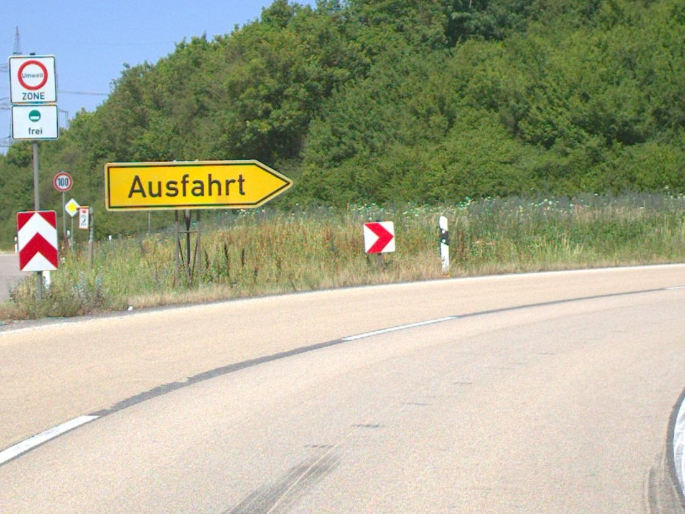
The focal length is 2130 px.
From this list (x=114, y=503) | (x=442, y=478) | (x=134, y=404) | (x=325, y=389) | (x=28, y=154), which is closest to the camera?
(x=114, y=503)

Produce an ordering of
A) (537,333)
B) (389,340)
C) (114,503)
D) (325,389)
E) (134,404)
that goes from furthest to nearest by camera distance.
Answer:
(537,333) > (389,340) > (325,389) > (134,404) > (114,503)

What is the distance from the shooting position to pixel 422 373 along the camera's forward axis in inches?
690

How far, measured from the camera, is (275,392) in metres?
16.0

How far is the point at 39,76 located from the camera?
89.0 feet

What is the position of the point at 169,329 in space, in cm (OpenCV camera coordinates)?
(-184, 76, 2268)

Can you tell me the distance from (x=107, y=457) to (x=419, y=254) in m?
23.4

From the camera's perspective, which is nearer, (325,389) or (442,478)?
(442,478)

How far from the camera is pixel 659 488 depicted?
11.3 m

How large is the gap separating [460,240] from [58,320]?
64.2 ft

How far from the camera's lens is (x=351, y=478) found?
37.7 ft

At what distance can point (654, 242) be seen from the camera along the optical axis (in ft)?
145

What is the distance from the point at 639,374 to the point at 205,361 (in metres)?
3.75

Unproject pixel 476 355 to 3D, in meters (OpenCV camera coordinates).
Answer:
(1.23, 0.90, 19.61)

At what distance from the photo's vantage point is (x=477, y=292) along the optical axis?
2938cm

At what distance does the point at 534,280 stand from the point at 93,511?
2289 cm

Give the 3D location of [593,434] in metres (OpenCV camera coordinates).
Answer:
(1.63, 1.14, 13.81)

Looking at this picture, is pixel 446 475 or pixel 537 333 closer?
pixel 446 475

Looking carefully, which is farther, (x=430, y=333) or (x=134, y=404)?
(x=430, y=333)

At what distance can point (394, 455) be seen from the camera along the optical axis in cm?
1248

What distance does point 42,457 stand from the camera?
39.9ft

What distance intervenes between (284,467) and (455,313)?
43.4 ft

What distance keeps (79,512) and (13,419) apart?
13.2ft
